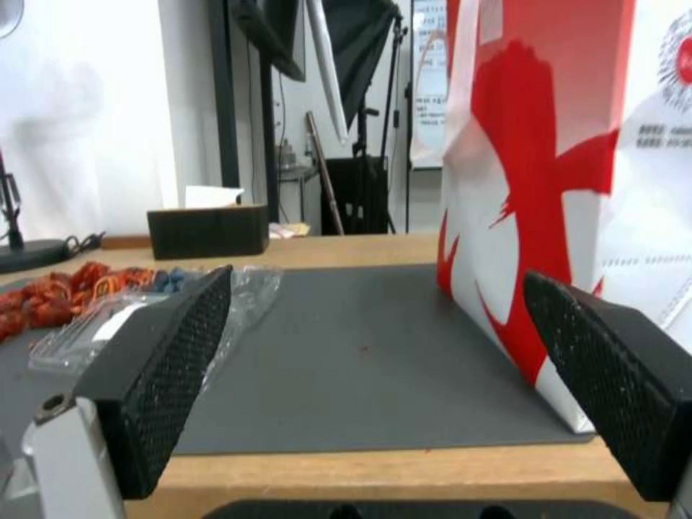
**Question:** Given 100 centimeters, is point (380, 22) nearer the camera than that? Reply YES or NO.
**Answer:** NO

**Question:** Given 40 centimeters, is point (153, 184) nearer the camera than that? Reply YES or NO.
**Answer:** NO

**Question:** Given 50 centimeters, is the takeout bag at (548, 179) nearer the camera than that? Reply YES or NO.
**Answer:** YES

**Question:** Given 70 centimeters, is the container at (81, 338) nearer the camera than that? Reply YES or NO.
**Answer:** YES

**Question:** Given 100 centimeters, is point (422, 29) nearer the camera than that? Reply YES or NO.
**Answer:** NO

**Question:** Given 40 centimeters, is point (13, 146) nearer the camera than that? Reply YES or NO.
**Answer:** NO

